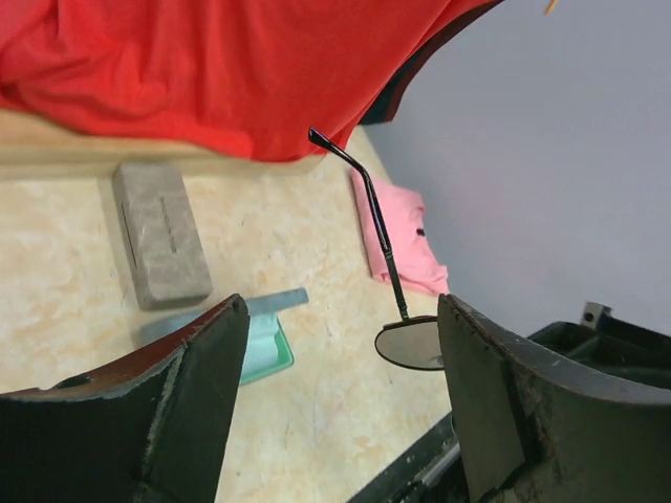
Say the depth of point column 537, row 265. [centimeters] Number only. 77.9
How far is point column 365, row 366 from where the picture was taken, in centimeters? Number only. 56.9
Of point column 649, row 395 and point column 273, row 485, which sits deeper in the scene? point column 273, row 485
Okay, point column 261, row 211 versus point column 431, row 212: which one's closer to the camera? point column 261, row 211
